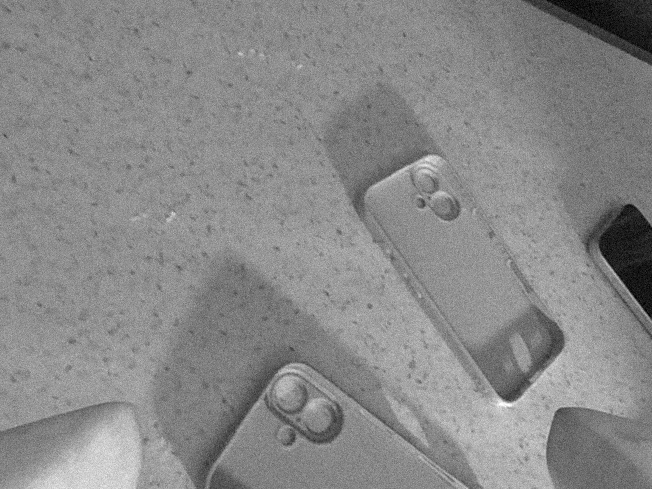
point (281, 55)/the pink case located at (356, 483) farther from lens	Point (281, 55)
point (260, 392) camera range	23.2 centimetres
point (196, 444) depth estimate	22.0 centimetres
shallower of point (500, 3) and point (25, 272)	Point (25, 272)
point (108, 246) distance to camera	23.8 centimetres
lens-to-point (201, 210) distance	26.2 centimetres
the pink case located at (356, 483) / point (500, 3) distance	41.0 centimetres
